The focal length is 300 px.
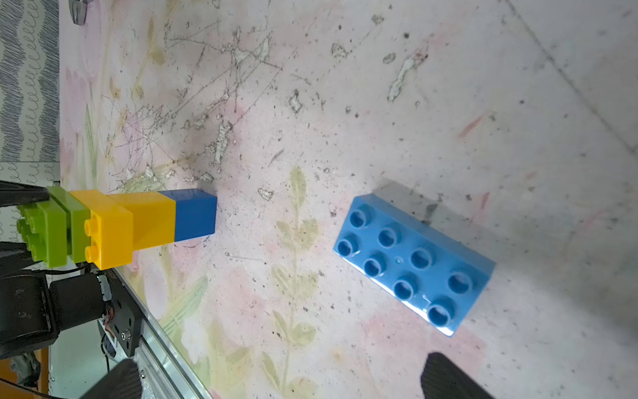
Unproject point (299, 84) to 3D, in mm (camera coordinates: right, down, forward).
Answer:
(-14, -67, 188)

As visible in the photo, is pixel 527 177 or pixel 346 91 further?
pixel 346 91

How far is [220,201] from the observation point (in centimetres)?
24.1

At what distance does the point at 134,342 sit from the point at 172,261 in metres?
0.150

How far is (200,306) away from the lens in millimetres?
270

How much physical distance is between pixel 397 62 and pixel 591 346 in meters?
0.135

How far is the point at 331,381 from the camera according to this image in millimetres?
193

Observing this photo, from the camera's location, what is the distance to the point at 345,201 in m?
0.177

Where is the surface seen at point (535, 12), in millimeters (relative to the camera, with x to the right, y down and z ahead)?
(81, -67, 127)

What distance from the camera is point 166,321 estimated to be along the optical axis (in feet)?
1.018

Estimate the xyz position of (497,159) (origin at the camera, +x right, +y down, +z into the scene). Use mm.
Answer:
(74, -15, 137)

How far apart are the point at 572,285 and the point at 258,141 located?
0.584 feet

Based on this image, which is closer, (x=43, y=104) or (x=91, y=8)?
(x=91, y=8)

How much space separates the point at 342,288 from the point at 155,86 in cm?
26.2

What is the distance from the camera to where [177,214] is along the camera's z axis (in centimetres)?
21.3

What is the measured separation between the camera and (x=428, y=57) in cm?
14.8

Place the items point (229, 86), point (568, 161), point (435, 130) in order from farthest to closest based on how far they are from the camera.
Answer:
1. point (229, 86)
2. point (435, 130)
3. point (568, 161)

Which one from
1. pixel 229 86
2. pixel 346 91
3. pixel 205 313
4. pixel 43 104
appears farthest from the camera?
pixel 43 104

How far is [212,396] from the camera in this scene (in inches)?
10.70

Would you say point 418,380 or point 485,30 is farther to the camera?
point 418,380

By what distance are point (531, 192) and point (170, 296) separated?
0.317 metres

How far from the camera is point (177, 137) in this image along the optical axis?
10.56 inches

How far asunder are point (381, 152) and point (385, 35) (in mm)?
54
